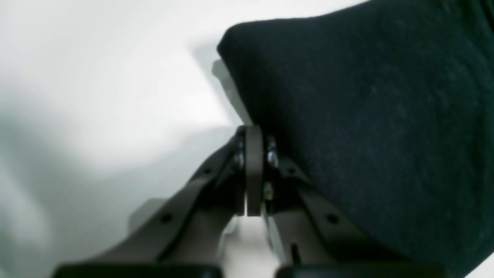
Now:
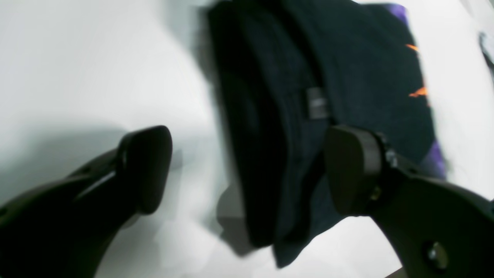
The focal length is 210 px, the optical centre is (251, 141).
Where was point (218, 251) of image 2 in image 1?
out of view
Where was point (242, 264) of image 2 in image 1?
out of view
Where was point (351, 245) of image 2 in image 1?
out of view
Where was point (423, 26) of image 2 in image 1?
out of view
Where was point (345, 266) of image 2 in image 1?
out of view
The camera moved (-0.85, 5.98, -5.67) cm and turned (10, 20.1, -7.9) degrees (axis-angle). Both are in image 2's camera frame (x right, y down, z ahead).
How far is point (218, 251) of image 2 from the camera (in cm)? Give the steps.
In image 1: out of view, so can't triangulate
Depth ≈ 15.0 cm
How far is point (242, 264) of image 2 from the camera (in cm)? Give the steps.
In image 1: out of view, so can't triangulate
Depth ≈ 15.4 cm
